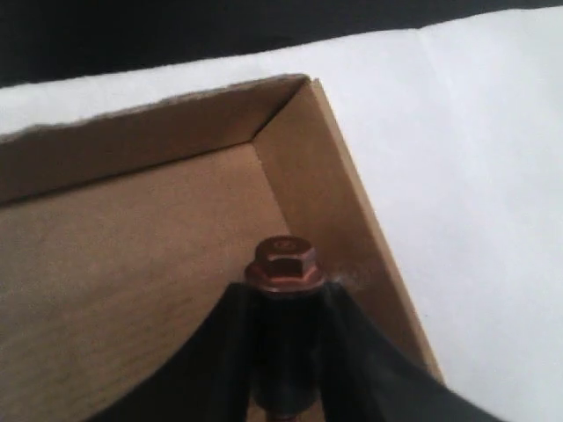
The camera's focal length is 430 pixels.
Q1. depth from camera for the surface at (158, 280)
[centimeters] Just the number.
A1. 16.0

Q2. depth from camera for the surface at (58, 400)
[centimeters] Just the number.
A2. 13.9

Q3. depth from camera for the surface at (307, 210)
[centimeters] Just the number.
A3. 16.7

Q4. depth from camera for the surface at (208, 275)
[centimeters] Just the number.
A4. 16.8

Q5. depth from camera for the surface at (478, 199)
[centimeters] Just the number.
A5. 23.6

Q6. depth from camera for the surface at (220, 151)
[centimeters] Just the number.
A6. 18.2

